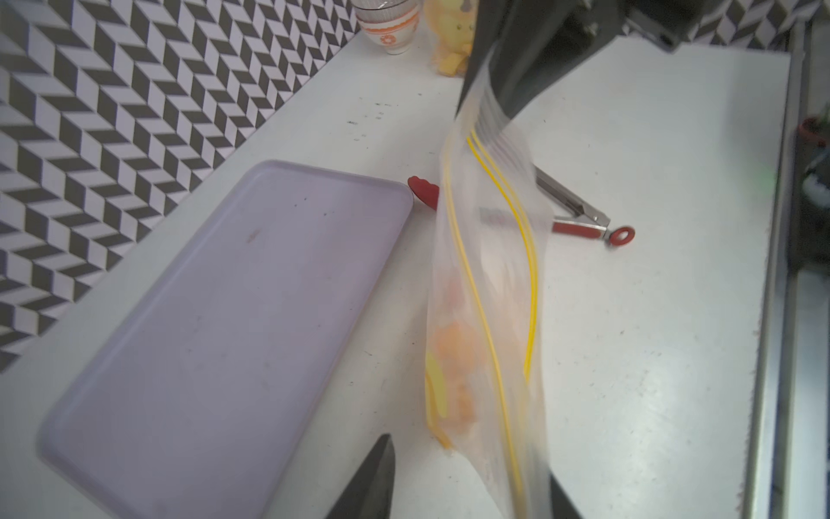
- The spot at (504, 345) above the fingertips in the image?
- Yes.
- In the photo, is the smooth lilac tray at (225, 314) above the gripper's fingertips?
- Yes.
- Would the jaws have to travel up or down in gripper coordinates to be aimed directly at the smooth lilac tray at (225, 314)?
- Down.
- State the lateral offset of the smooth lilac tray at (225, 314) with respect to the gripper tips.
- 230 mm left.
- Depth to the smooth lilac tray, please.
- 322 mm.
